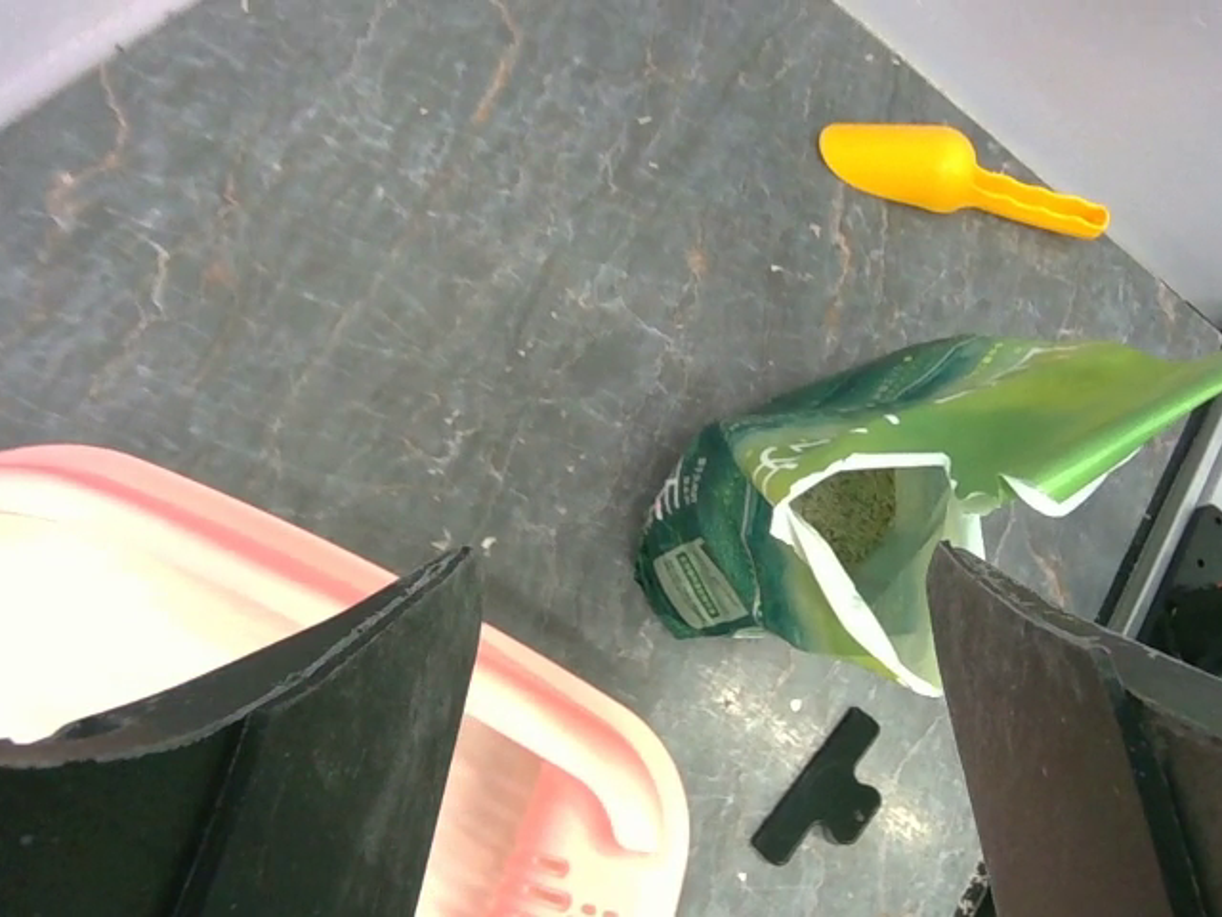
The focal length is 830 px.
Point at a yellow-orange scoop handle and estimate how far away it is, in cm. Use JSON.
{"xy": [907, 163], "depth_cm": 59.7}
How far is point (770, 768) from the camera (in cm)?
47.9
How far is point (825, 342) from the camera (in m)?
0.567
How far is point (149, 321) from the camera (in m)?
0.446
